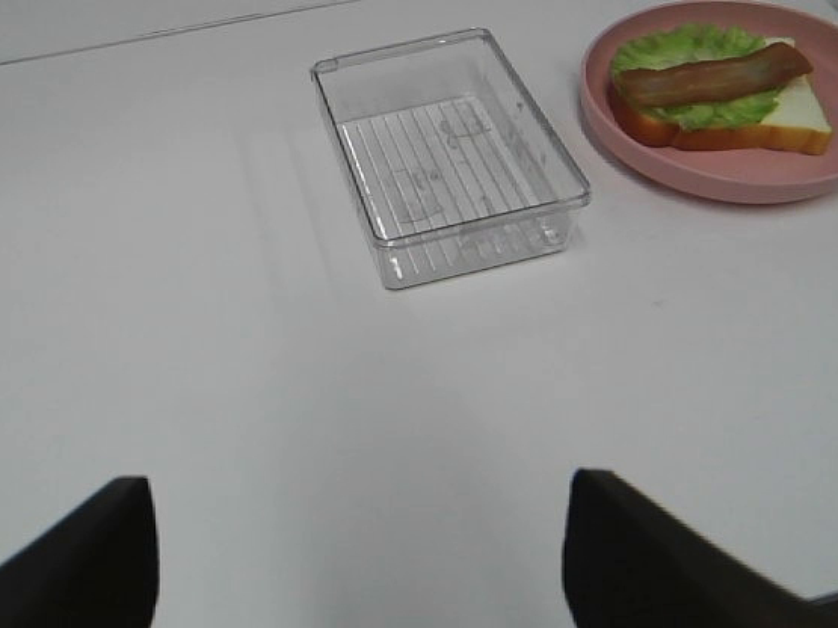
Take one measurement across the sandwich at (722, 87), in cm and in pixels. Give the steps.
Real span ~ 13.6 cm
Edge pixels: (610, 83), (813, 91)
Apparent span = sqrt((813 - 610)**2 + (91 - 83)**2) = 203 px
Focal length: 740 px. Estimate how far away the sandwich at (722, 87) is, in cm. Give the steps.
Distance = focal length * real span / apparent span = 740 * 13.6 / 203 = 49.6 cm
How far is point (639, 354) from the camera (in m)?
0.424
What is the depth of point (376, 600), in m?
0.348
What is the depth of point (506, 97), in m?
0.522
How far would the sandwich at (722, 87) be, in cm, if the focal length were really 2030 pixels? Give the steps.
Distance = focal length * real span / apparent span = 2030 * 13.6 / 203 = 136.0 cm
